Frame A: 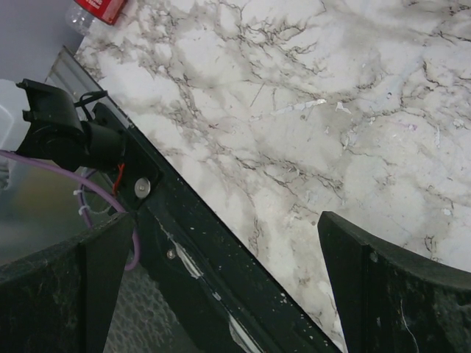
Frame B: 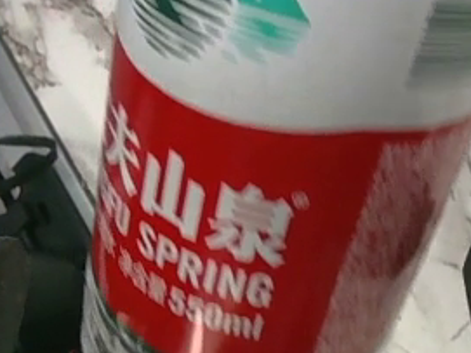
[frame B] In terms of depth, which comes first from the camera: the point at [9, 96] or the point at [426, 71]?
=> the point at [426, 71]
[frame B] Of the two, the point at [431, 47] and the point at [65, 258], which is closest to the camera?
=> the point at [431, 47]
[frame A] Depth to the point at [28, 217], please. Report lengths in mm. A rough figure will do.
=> 599 millimetres
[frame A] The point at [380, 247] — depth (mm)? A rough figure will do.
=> 97 millimetres
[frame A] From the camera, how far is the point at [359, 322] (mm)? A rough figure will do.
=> 101 millimetres
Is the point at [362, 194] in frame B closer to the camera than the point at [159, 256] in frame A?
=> yes
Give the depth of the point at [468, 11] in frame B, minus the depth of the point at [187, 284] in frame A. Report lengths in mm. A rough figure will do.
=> -284 millimetres
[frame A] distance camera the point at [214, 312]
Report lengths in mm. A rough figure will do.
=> 354 millimetres
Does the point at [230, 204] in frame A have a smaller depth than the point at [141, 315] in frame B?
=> no
